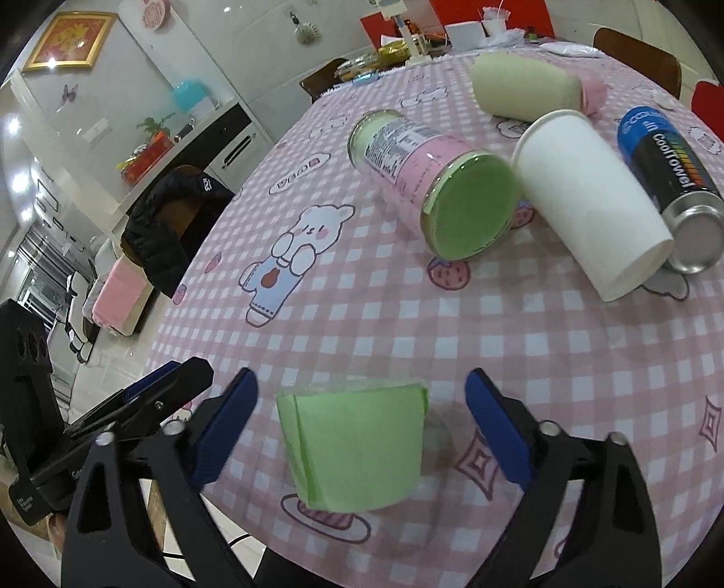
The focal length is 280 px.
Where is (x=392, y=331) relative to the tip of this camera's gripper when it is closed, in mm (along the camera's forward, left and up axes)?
(28, -18, 16)

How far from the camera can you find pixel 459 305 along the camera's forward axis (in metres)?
0.148

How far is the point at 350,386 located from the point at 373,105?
1.501 feet

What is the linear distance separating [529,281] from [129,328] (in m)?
2.571

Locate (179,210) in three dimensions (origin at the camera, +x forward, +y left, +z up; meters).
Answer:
(0.826, 0.651, 0.307)

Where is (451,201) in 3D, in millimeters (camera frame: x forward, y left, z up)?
(123, -44, 45)

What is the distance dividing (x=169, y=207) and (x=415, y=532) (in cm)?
107.5

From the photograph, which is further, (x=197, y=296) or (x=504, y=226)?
(x=197, y=296)

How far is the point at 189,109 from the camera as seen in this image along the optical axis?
1.007 m

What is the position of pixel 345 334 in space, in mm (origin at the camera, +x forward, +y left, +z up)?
(170, 9, -24)

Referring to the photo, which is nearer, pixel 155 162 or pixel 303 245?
pixel 303 245

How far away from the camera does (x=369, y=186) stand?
0.251 meters

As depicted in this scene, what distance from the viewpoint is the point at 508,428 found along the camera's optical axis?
0.232 feet

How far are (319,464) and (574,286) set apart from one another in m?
0.149

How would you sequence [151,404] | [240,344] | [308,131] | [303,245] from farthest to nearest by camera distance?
1. [308,131]
2. [303,245]
3. [240,344]
4. [151,404]

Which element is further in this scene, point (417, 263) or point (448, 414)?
point (417, 263)

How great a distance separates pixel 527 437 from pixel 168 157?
129.2 cm

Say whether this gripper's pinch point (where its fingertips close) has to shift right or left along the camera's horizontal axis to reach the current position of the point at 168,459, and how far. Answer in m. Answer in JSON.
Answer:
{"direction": "left", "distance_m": 0.053}

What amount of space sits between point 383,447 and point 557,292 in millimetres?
119

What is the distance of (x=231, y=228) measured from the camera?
343 millimetres

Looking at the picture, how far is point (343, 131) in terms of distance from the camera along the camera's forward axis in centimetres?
37.8

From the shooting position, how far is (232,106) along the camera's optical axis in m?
1.100

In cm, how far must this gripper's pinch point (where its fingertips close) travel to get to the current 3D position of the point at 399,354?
2.8

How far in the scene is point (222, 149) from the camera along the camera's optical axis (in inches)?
42.72

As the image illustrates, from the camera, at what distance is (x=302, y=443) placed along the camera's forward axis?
0.080 m

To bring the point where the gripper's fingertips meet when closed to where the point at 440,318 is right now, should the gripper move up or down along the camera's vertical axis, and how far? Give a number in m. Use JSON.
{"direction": "up", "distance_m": 0.024}

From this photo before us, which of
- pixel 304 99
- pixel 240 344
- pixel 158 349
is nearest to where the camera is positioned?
pixel 240 344
